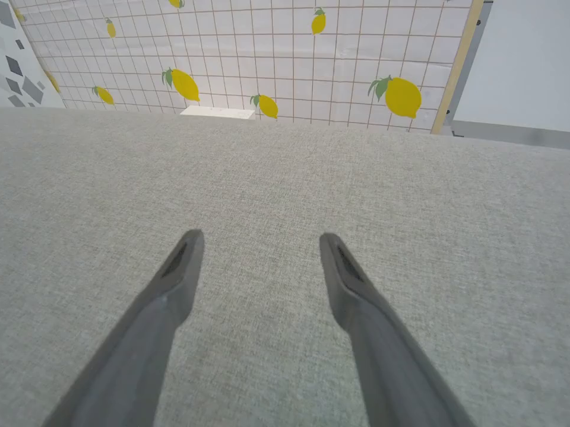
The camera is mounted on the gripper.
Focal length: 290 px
Operator: Farther one, the lemon-patterned tiled wall seen at column 286, row 54 or point column 266, row 164?
Robot: The more distant is the lemon-patterned tiled wall seen at column 286, row 54.
Operator: Point column 382, row 324 or point column 35, row 86: which one is nearer the camera?
Robot: That's point column 382, row 324.
Operator: Between point column 157, row 24 and point column 116, row 115, what's closest to the camera?
Robot: It's point column 116, row 115.
Operator: Estimate the distance from the camera to point column 380, row 136.
Robot: About 27.0 cm from the camera.
Operator: How far from the camera would you say point column 498, row 248 is?
Robot: About 16.4 cm from the camera.
Operator: How far off is the lemon-patterned tiled wall seen at column 286, row 54 from point column 382, row 324?
Robot: About 74.4 cm, straight-line.
Operator: How far apart are point column 116, row 115 and point column 157, row 24 in real space, point to point?
Robot: Just about 56.1 cm.
